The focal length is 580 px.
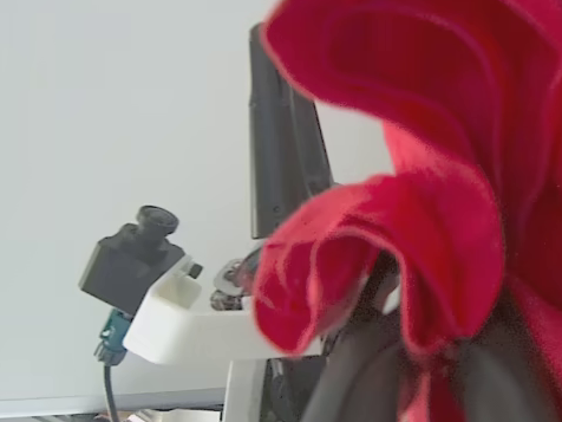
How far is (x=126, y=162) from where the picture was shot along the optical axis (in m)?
0.73

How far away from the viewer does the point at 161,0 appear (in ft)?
2.13

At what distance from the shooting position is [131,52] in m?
0.68

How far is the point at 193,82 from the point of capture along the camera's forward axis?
681mm

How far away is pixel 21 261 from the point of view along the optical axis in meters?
0.80

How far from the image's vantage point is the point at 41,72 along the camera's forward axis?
70.3 cm

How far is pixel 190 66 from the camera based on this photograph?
26.54 inches

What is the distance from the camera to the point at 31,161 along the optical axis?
0.74 m

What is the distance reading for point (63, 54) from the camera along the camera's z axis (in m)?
0.69
